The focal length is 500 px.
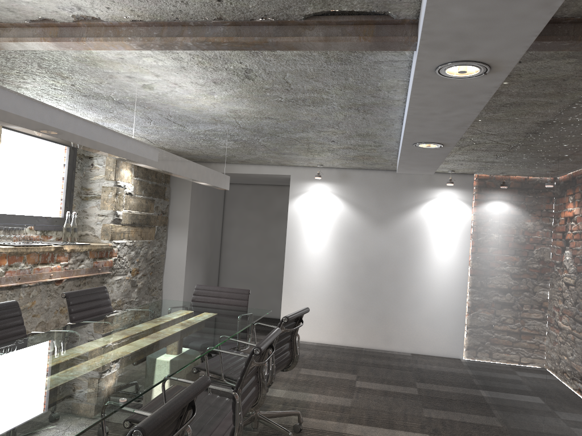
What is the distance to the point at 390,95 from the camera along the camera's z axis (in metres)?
2.87

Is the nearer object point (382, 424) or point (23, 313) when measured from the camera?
point (382, 424)

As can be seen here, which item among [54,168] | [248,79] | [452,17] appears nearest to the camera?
[452,17]

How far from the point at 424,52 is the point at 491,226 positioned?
3302 millimetres

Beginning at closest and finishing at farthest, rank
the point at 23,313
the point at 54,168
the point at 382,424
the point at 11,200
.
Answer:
the point at 382,424 < the point at 23,313 < the point at 11,200 < the point at 54,168

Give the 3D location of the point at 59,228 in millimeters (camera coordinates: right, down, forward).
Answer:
(-2273, 103, 4947)

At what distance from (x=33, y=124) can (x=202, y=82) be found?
125cm

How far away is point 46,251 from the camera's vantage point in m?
4.19

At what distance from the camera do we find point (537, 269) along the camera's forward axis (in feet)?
10.6

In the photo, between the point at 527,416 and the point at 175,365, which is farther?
the point at 527,416

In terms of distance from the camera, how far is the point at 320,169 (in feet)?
20.4

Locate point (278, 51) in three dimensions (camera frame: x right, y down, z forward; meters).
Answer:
(-0.06, -0.76, 2.30)

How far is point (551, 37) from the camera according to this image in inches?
69.4

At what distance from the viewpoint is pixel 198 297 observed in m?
4.14

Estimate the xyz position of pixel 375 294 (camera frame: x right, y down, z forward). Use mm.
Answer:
(1017, 921, 6030)

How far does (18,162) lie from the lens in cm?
438

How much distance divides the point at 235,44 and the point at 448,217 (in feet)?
14.7

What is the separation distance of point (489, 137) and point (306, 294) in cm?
313

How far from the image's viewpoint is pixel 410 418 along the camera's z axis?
3.77m

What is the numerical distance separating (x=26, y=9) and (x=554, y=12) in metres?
1.93

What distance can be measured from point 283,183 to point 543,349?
4.88 metres

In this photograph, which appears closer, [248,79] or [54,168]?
[248,79]

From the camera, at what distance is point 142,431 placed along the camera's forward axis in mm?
1213
